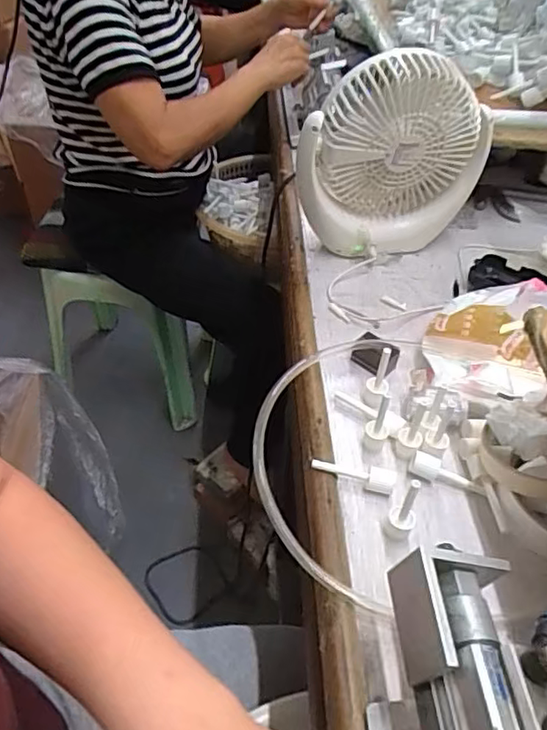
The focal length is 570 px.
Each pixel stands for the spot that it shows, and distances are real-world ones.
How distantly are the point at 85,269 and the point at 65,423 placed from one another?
0.313 m

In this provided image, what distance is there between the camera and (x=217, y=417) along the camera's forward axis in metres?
1.364

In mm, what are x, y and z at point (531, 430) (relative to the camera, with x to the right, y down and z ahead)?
(195, 49, 438)

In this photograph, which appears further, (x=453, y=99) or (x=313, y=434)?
(x=453, y=99)

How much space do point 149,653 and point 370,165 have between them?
1.612ft

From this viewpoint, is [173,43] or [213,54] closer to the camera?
[173,43]

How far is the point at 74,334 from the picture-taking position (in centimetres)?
159.5

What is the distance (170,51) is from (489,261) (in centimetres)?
54.1

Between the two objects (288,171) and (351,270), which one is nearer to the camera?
(351,270)

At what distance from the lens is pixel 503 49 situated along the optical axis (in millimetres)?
750

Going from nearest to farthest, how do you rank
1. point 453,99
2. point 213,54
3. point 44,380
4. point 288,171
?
1. point 453,99
2. point 288,171
3. point 44,380
4. point 213,54

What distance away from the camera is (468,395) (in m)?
0.500

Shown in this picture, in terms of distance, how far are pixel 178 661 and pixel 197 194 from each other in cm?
85.6

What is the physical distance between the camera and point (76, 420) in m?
0.898

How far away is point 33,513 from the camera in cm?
31.9

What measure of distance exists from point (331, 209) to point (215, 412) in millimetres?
810

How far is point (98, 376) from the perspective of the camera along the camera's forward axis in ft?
4.986

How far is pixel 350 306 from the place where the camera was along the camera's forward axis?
23.86 inches

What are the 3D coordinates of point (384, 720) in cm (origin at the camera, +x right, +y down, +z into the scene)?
(6.3, 20.0, 33.2)

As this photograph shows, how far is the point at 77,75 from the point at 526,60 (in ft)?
1.912

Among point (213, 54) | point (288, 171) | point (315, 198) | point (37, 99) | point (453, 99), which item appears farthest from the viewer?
point (37, 99)

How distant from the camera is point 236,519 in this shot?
116.0 centimetres

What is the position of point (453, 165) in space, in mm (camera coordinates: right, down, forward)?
(194, -215, 606)
